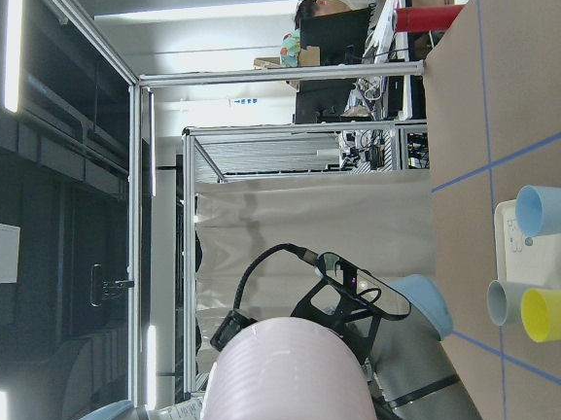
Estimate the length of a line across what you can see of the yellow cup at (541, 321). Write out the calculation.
Physical span: about 7.5 cm
Endpoints: (541, 289), (541, 341)
Apparent span = 341 - 289 = 52 px
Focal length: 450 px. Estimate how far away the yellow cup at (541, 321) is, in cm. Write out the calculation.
Depth = focal length * physical span / apparent span = 450 * 7.5 / 52 = 64.9 cm
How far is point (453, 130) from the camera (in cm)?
117.3
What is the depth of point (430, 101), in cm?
135.3
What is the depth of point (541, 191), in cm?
64.2
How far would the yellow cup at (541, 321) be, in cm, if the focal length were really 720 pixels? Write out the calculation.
Depth = focal length * physical span / apparent span = 720 * 7.5 / 52 = 103.8 cm
